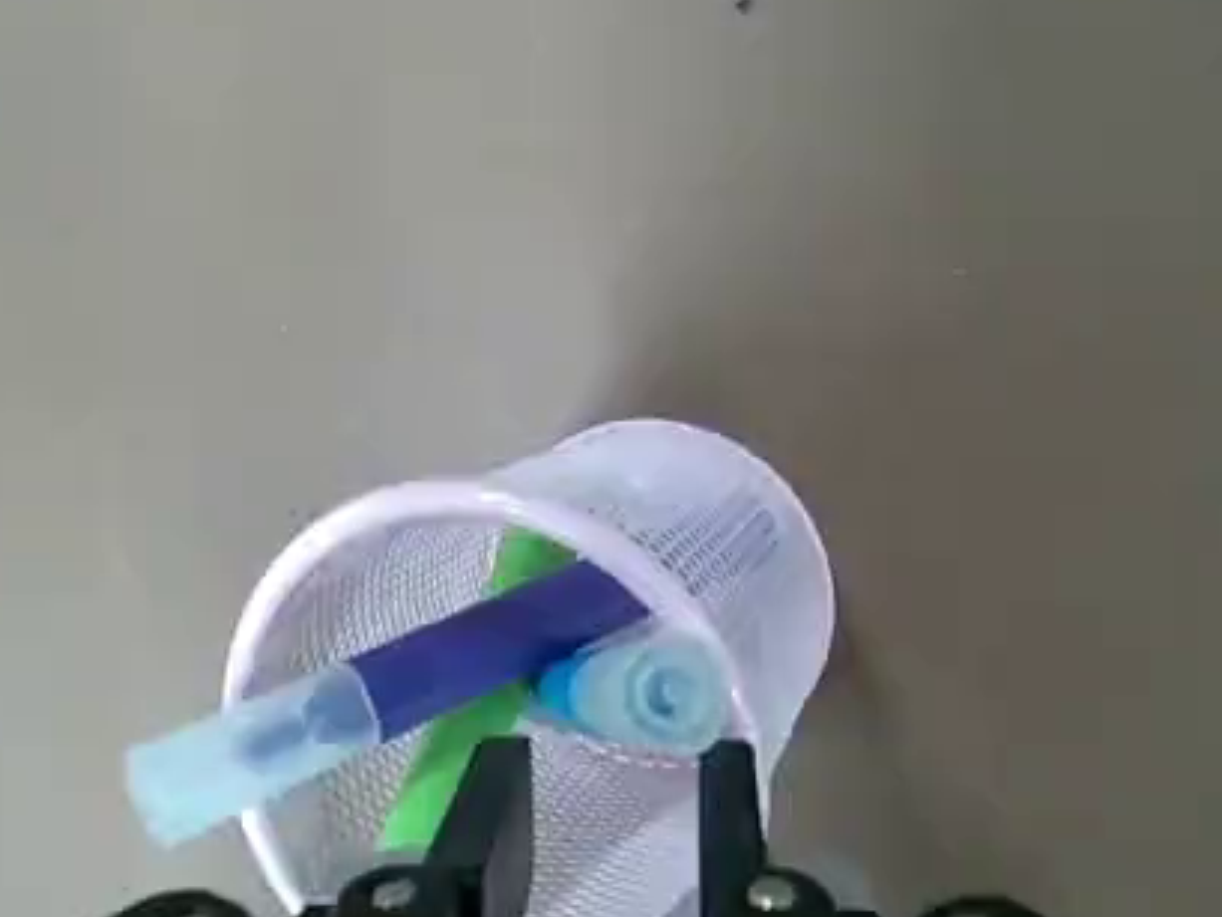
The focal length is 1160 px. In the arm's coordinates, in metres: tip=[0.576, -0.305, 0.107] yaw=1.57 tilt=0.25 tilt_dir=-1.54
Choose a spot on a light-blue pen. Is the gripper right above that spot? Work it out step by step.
Light-blue pen: pixel (646, 694)
Where the gripper would land: (669, 727)
Error right in the picture ~ -0.005 m
Error up in the picture ~ 0.003 m
Picture right, in the arm's axes = (cos(yaw), sin(yaw)) = (cos(1.57), sin(1.57)) = (0.001, 1.000)
Picture up, in the arm's axes = (-sin(yaw), cos(yaw)) = (-1.000, 0.001)
Move = error right * picture right + error up * picture up = -0.005 * (0.001, 1.000) + 0.003 * (-1.000, 0.001) = (-0.003, -0.005) m
Goal = tip + move = (0.576, -0.305) + (-0.003, -0.005) = (0.573, -0.310) m
Distance to move = sqrt((-0.003)**2 + (-0.005)**2) = 0.006 m
Lined up (within 0.02 m)? 0.006 < 0.02, so yes
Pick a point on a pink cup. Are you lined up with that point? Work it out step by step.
Pink cup: pixel (730, 509)
Where the gripper would land: (669, 727)
Error right in the picture ~ -0.001 m
Error up in the picture ~ 0.026 m
Picture right, in the arm's axes = (cos(yaw), sin(yaw)) = (cos(1.57), sin(1.57)) = (0.001, 1.000)
Picture up, in the arm's axes = (-sin(yaw), cos(yaw)) = (-1.000, 0.001)
Move = error right * picture right + error up * picture up = -0.001 * (0.001, 1.000) + 0.026 * (-1.000, 0.001) = (-0.026, -0.001) m
Goal = tip + move = (0.576, -0.305) + (-0.026, -0.001) = (0.550, -0.306) m
Distance to move = sqrt((-0.026)**2 + (-0.001)**2) = 0.026 m
Lined up (within 0.02 m)? 0.026 >= 0.02, so no
